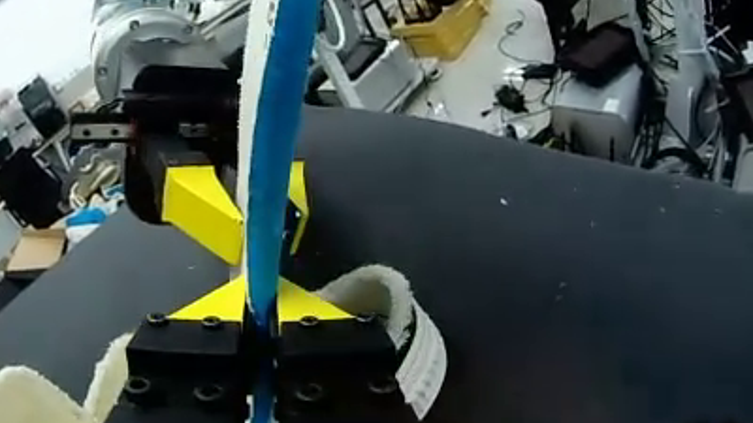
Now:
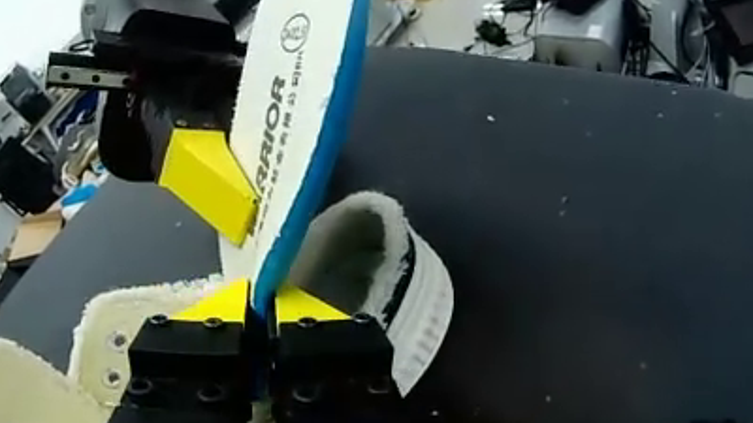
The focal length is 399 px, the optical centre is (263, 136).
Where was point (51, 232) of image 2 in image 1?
[54, 250]
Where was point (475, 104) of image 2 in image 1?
[488, 186]
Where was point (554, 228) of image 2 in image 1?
[547, 311]
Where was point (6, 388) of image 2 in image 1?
[24, 410]
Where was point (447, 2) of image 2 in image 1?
[469, 65]
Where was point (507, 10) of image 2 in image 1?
[527, 76]
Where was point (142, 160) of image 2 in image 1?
moved
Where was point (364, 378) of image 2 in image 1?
on the gripper
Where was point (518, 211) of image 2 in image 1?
[516, 293]
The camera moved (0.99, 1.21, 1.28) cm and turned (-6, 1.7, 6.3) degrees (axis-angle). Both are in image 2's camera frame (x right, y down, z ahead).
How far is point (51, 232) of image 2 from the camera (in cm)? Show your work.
Same point in image 1: (54, 250)
Lens distortion: too large to triangulate
Estimated depth ≈ 130.5 cm
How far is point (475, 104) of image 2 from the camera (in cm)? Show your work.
Same point in image 1: (488, 186)
Lens distortion: too large to triangulate
Estimated depth ≈ 22.4 cm
